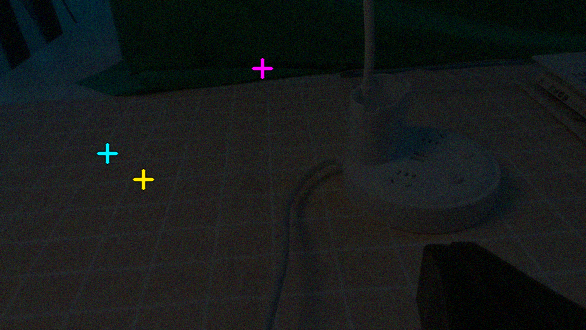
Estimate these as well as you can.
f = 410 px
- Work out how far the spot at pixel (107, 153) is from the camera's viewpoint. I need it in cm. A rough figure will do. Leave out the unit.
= 47
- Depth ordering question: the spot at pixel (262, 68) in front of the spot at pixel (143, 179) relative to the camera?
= nope
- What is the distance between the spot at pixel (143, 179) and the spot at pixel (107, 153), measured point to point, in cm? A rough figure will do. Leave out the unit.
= 8
